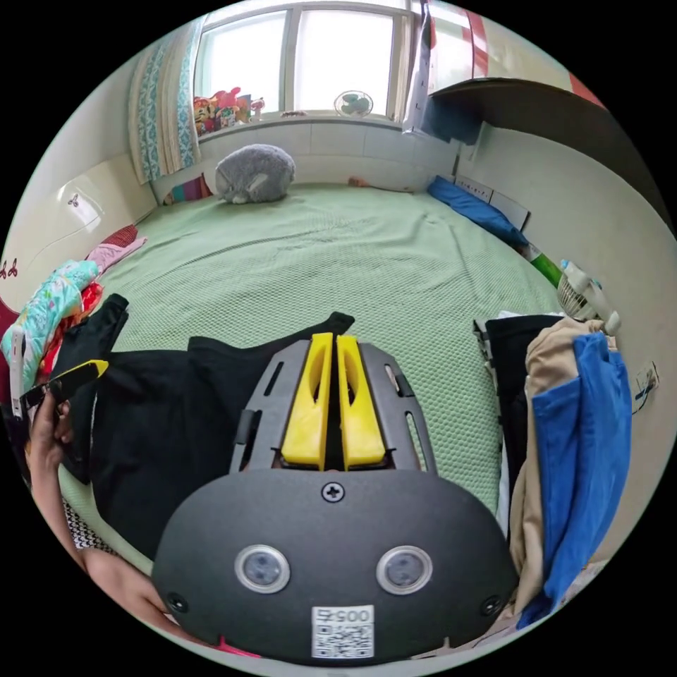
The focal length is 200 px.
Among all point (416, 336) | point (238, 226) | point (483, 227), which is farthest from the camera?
point (483, 227)

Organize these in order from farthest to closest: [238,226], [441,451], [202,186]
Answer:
[202,186], [238,226], [441,451]

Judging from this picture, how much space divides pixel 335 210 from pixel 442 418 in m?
0.73

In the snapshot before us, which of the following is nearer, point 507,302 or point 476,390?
point 476,390

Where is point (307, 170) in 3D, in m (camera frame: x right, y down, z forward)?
(-0.215, -1.080, 0.958)

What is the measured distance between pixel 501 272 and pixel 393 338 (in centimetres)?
46.9

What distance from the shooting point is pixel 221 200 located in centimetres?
82.3

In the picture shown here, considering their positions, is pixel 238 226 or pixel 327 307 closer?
pixel 327 307

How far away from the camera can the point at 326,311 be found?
304 mm

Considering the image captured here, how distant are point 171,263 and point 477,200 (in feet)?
4.46

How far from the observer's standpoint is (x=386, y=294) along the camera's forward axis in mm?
330

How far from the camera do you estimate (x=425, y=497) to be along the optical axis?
4.2 cm

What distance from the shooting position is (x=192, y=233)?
54.2 cm

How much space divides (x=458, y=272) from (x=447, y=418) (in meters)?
0.35

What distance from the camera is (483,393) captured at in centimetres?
22.0

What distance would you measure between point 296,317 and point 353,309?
0.291 ft

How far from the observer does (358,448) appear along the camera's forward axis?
62 millimetres

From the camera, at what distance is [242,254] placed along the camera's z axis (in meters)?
0.42

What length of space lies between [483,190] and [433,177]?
1.217ft

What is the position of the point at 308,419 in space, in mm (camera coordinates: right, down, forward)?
(-12, 29, 70)

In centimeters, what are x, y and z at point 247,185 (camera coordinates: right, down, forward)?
(-43.2, -72.0, 67.8)

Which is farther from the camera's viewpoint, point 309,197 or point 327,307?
point 309,197

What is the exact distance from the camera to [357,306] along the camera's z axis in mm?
310
